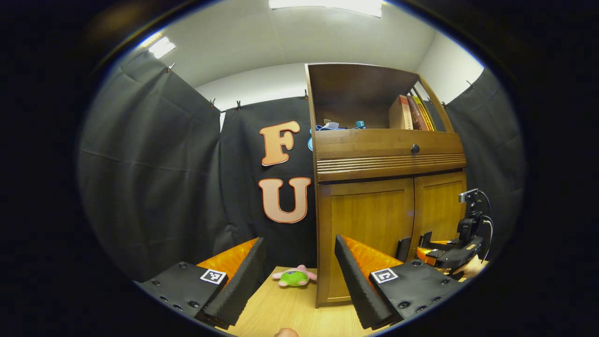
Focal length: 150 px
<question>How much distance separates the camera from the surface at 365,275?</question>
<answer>6.7 cm</answer>
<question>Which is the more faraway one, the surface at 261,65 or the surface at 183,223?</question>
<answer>the surface at 261,65</answer>
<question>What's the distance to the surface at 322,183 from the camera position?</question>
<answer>37.7 cm</answer>
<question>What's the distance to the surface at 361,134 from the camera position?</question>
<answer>37.4 cm</answer>
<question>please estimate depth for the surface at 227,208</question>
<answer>88.7 cm</answer>
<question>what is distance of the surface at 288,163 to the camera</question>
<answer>94.9 cm</answer>
